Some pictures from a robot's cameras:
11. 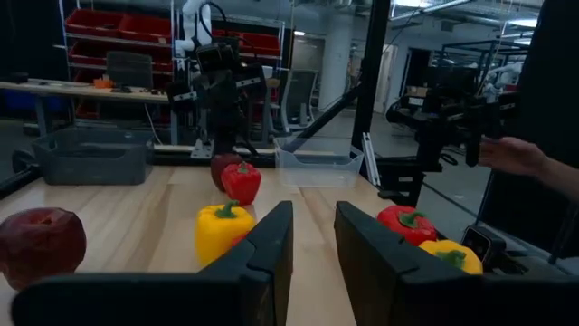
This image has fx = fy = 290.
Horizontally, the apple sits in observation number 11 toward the left.
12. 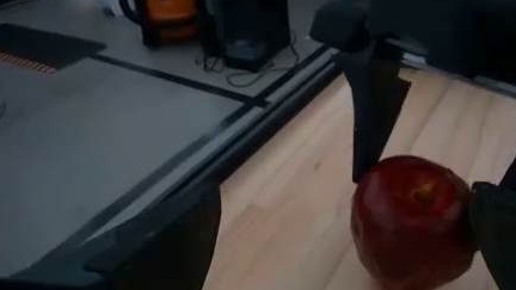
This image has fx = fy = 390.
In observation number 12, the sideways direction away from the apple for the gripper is left.
